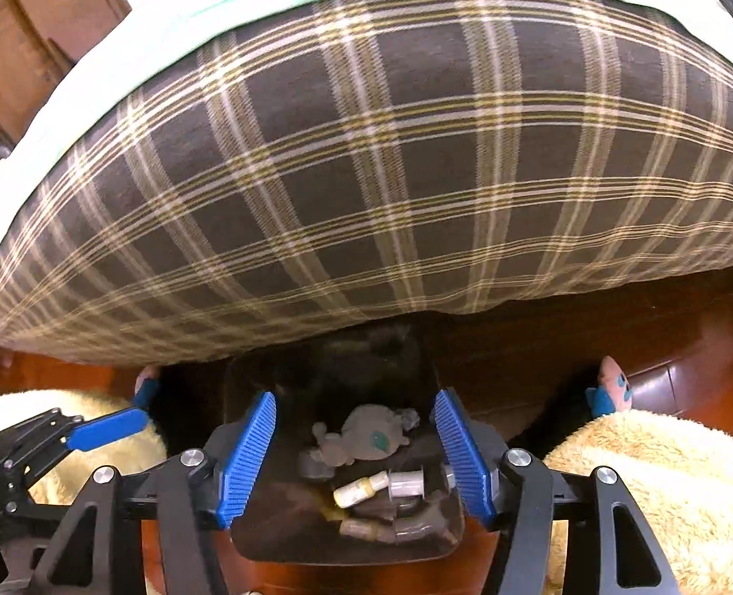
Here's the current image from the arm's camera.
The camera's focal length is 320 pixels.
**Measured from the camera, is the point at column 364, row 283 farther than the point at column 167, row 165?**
yes

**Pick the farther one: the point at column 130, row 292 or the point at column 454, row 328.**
the point at column 454, row 328

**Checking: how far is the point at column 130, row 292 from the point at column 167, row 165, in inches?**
3.6 inches

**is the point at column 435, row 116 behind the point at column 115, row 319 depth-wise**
no

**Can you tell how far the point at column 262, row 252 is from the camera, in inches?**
4.9 inches

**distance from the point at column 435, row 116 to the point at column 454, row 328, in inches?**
13.8 inches

